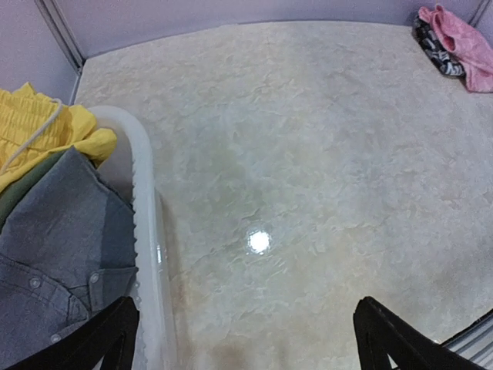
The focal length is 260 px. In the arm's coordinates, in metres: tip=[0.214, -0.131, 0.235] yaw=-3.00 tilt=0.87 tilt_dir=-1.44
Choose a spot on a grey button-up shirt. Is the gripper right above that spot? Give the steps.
Grey button-up shirt: at (58, 253)
Where the gripper would land: (241, 302)
Offset right in the image ~ -0.194 m
Offset up in the image ~ 0.032 m
Image right, in the arm's axes = (cos(yaw), sin(yaw)) = (cos(-3.00), sin(-3.00)) = (-0.990, -0.141)
Image up, in the arm's axes = (-sin(yaw), cos(yaw)) = (0.141, -0.990)
Move = offset right * image right + offset up * image up = -0.194 * (-0.990, -0.141) + 0.032 * (0.141, -0.990) = (0.197, -0.004) m
Target = tip + move = (0.214, -0.131) + (0.197, -0.004) = (0.411, -0.135) m
Length of the move = sqrt(0.197**2 + (-0.004)**2) = 0.197 m
Lined up (within 0.02 m)? 0.197 >= 0.02, so no
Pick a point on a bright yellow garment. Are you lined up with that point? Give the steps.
Bright yellow garment: at (34, 136)
Where the gripper would land: (241, 302)
Offset right in the image ~ -0.196 m
Offset up in the image ~ 0.125 m
Image right, in the arm's axes = (cos(yaw), sin(yaw)) = (cos(-3.00), sin(-3.00)) = (-0.990, -0.141)
Image up, in the arm's axes = (-sin(yaw), cos(yaw)) = (0.141, -0.990)
Move = offset right * image right + offset up * image up = -0.196 * (-0.990, -0.141) + 0.125 * (0.141, -0.990) = (0.212, -0.096) m
Target = tip + move = (0.214, -0.131) + (0.212, -0.096) = (0.426, -0.227) m
Length of the move = sqrt(0.212**2 + (-0.096)**2) = 0.233 m
Lined up (within 0.02 m)? 0.233 >= 0.02, so no
